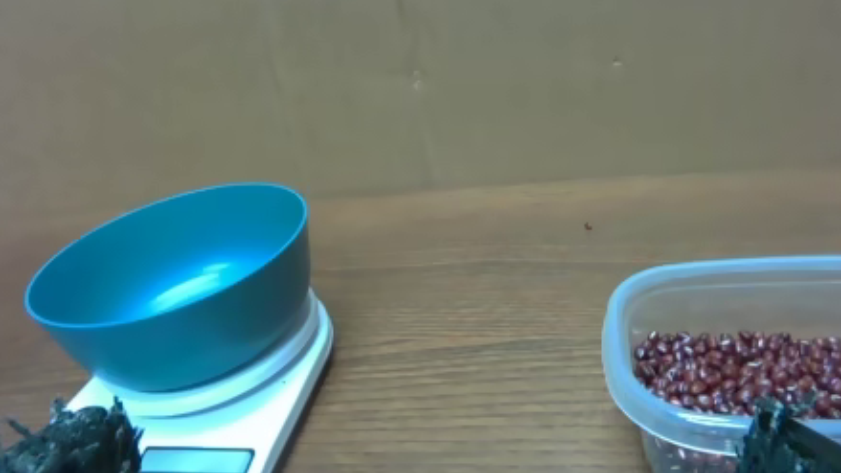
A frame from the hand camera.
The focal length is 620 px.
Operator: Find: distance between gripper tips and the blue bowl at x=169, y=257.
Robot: 401mm from the fingertips.
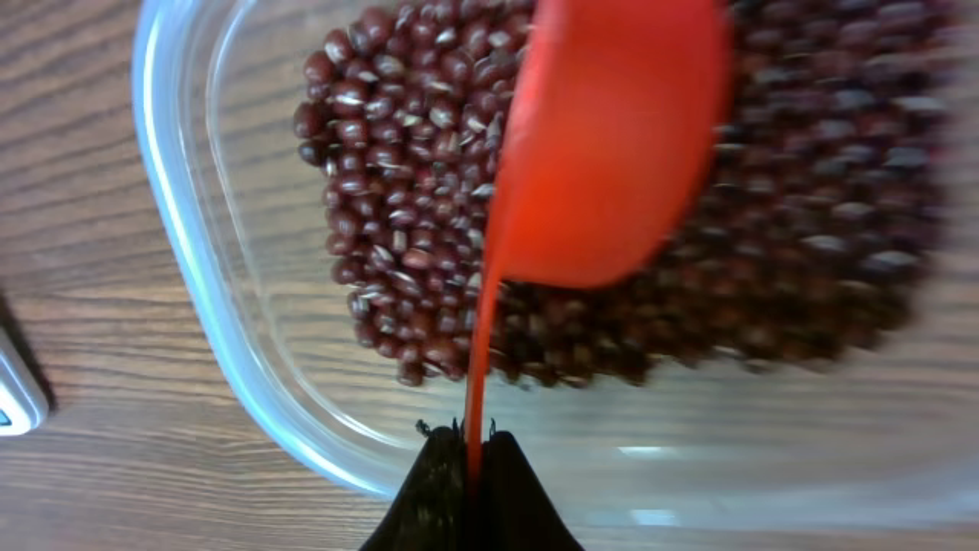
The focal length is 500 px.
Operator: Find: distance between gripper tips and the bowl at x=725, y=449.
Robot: 113mm from the fingertips.
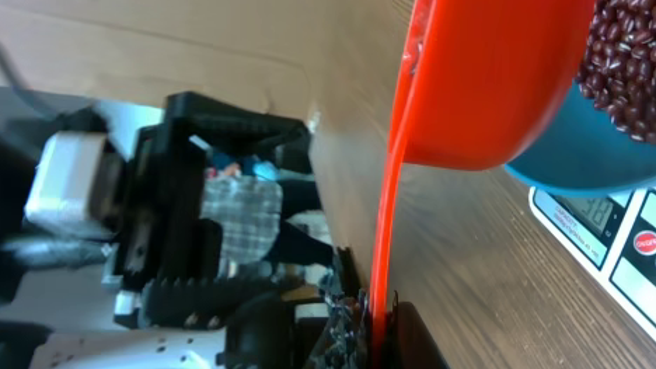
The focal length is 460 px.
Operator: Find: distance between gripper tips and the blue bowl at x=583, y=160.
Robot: 120mm from the fingertips.
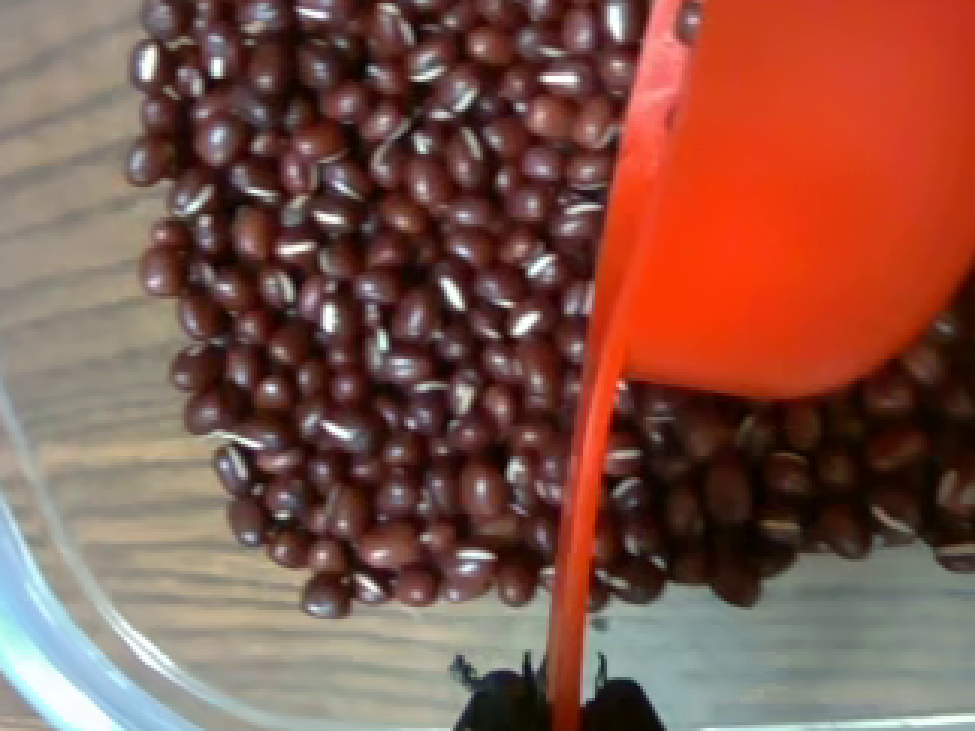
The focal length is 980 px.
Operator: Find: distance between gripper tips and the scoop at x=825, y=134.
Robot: 61mm from the fingertips.
